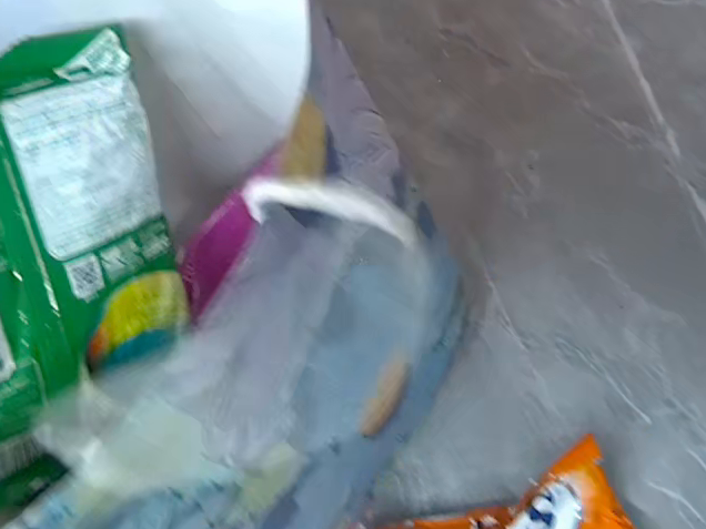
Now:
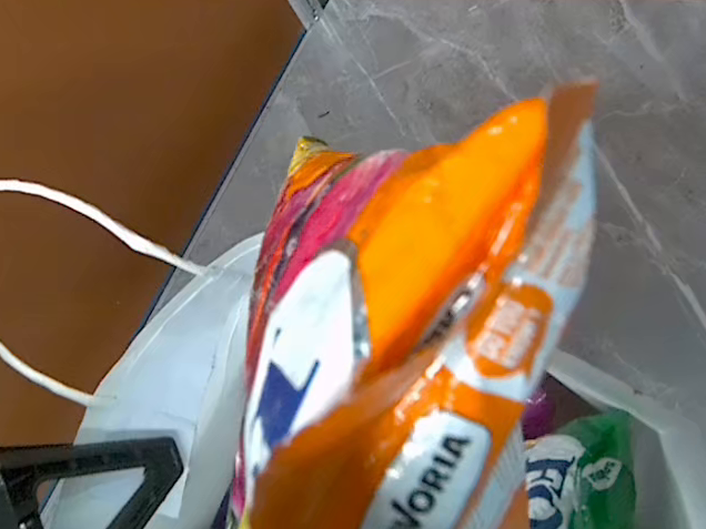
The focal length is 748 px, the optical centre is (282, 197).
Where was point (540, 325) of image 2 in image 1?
moved
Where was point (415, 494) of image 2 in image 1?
moved
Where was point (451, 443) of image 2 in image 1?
moved
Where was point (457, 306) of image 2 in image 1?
moved
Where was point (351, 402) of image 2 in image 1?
moved
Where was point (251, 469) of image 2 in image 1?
moved
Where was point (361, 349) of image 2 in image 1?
moved
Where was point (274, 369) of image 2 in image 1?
moved
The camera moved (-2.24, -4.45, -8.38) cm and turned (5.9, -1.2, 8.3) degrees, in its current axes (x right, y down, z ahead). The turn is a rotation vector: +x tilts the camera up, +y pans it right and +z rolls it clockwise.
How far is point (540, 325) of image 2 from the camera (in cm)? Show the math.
In image 1: it moved, so can't triangulate
Depth ≈ 8.1 cm
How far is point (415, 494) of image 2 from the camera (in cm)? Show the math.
In image 1: it moved, so can't triangulate
Depth ≈ 8.5 cm
